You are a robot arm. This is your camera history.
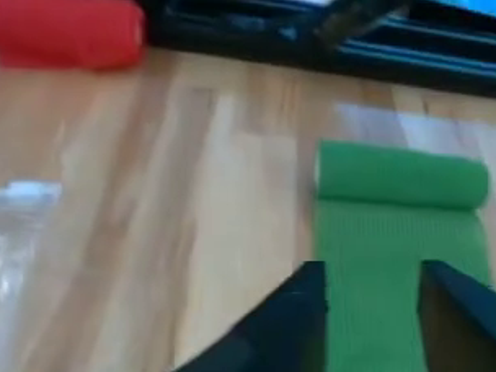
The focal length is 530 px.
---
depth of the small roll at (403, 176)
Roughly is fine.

307 millimeters.

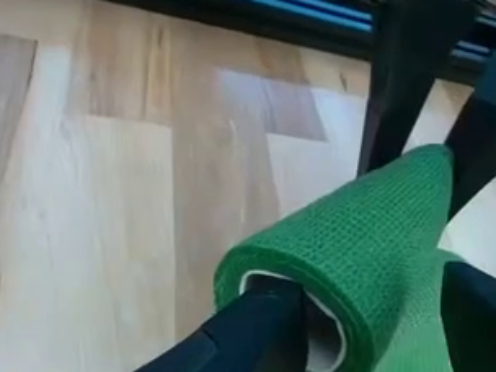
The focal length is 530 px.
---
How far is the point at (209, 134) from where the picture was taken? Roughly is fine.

245 millimeters.

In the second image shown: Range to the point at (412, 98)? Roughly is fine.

166 millimeters.

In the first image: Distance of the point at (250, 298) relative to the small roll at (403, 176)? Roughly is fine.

118 millimeters.

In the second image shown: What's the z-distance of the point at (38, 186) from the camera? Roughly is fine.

201 millimeters.

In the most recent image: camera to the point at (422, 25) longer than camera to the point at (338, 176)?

No.

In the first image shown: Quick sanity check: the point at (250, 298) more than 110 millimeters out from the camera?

Yes.

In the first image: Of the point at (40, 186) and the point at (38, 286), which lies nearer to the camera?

The point at (38, 286).

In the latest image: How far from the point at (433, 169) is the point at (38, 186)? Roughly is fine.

140 millimeters.

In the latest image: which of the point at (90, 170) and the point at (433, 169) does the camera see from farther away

The point at (90, 170).

